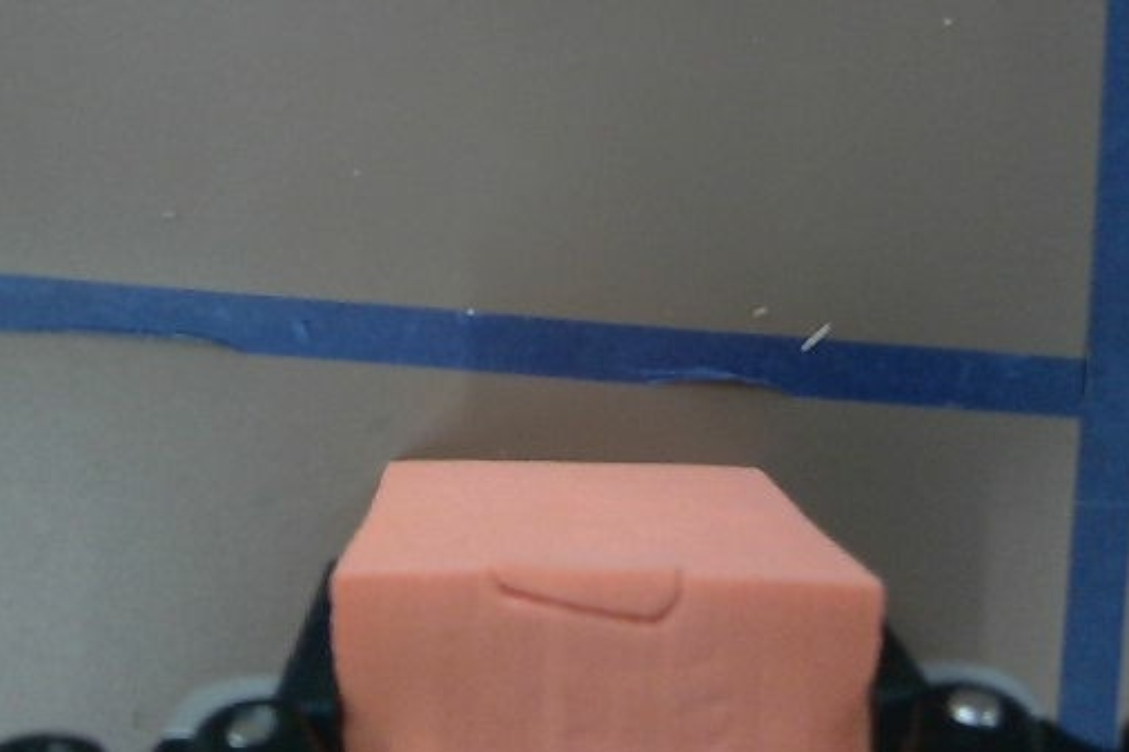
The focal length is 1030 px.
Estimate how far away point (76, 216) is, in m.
0.172
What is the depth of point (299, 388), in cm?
17.2
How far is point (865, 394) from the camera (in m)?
0.170
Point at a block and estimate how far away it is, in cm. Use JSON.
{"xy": [537, 610], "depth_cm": 11.0}
